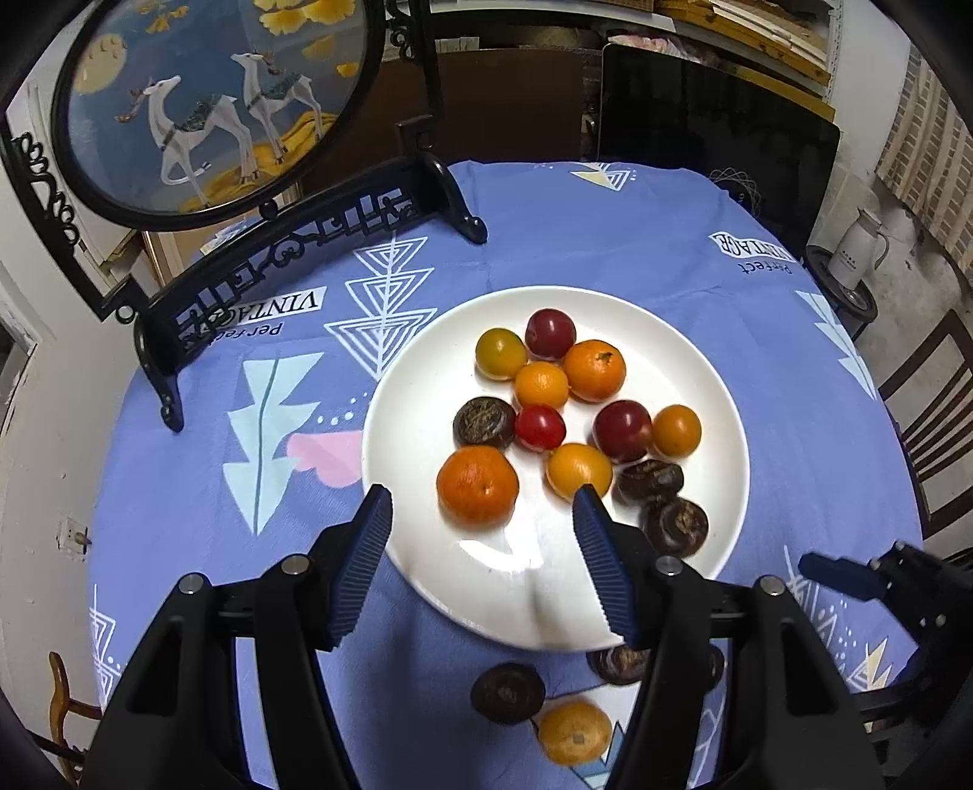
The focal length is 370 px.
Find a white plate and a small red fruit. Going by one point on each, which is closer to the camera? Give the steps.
White plate: pixel (518, 585), depth ≈ 19.9 cm
Small red fruit: pixel (539, 426), depth ≈ 22.0 cm
Compare the depths: 19.9 < 22.0
Closer to the camera: white plate
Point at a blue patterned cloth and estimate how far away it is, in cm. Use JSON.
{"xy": [261, 467], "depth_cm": 25.3}
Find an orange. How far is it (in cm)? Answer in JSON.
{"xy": [593, 363], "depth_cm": 23.8}
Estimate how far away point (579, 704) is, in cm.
15.5
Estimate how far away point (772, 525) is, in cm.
20.4
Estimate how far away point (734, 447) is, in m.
0.212
